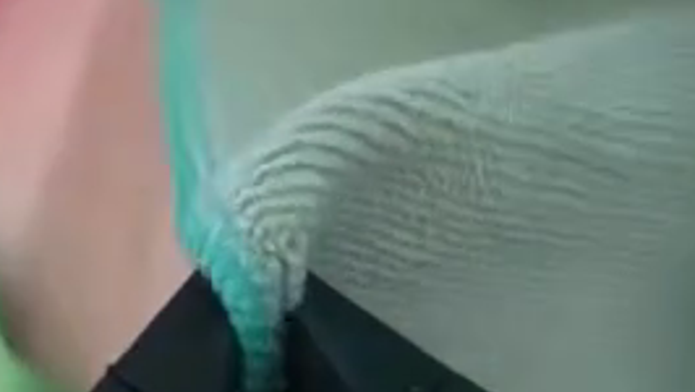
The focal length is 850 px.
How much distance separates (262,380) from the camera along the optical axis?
9.1 centimetres

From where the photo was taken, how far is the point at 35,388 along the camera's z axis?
225 millimetres

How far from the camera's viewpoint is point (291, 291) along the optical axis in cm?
9.5

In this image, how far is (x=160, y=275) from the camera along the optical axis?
259 millimetres

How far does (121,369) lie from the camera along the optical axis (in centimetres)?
7.4

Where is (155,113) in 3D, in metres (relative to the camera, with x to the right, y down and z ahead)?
(-0.067, -0.029, 0.288)

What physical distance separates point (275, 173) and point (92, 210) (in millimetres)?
185

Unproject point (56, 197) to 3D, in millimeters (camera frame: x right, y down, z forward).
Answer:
(-101, 1, 280)

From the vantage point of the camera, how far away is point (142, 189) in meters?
0.275

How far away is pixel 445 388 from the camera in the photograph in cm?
7.6

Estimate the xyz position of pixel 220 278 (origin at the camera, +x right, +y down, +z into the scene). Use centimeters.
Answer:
(-1.5, 0.9, 9.5)

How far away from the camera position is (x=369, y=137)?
121 mm

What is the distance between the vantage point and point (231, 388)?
0.081m
